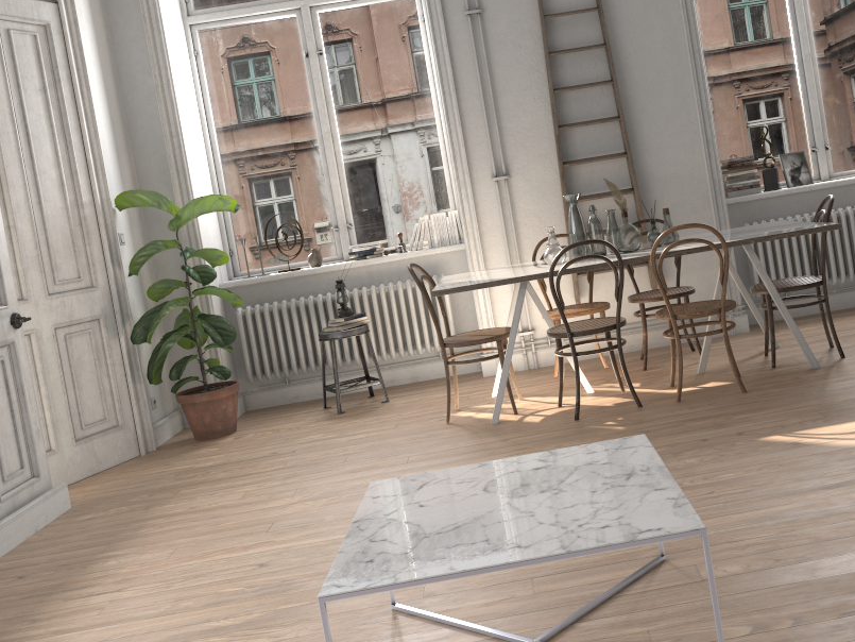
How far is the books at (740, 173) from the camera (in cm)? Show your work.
Opposite edges: (723, 174), (758, 172)
Physical size ≈ 26.0 cm
Size in the image = √((758 - 723)² + (174 - 172)²) = 35 px
Focal length ≈ 940 px
Depth = focal length × physical size / size in the image = 940 × 26.0 / 35 = 698.3 cm
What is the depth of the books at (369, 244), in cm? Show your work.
Opposite edges: (350, 249), (388, 242)
Physical size ≈ 28.2 cm
Size in the image = √((388 - 350)² + (249 - 242)²) = 39 px
Depth = focal length × physical size / size in the image = 940 × 28.2 / 39 = 679.7 cm
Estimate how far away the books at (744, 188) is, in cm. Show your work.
Opposite edges: (724, 190), (760, 184)
Physical size ≈ 26.8 cm
Size in the image = √((760 - 724)² + (190 - 184)²) = 36 px
Depth = focal length × physical size / size in the image = 940 × 26.8 / 36 = 699.8 cm
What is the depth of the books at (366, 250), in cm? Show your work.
Opposite edges: (349, 251), (382, 248)
Physical size ≈ 24.5 cm
Size in the image = √((382 - 349)² + (251 - 248)²) = 33 px
Depth = focal length × physical size / size in the image = 940 × 24.5 / 33 = 697.9 cm
